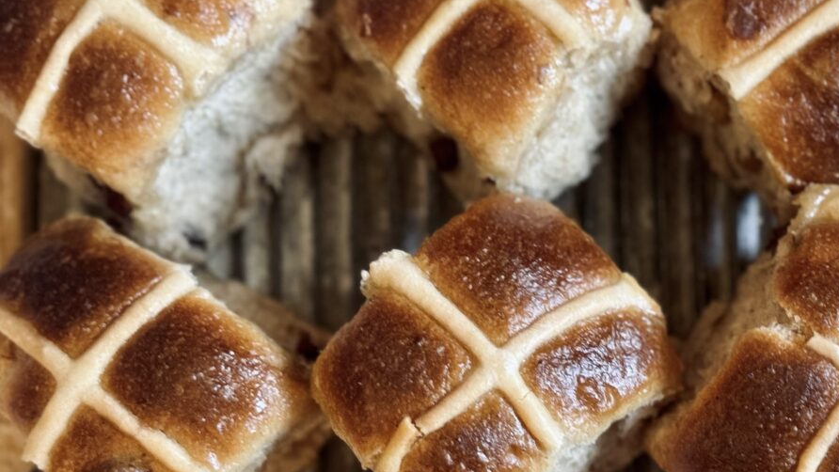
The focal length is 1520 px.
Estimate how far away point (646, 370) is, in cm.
33.2
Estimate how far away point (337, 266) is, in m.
0.381
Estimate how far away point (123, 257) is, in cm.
34.1
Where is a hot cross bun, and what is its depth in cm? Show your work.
Position in the image: (495, 369)
Opposite edges: (362, 461), (631, 279)
Size in the image = √((631 - 362)² + (461 - 279)²) = 325 px
Real size ≈ 7.0 cm
Depth = focal length · real size / size in the image = 1520 · 7.0 / 325 = 32.7 cm
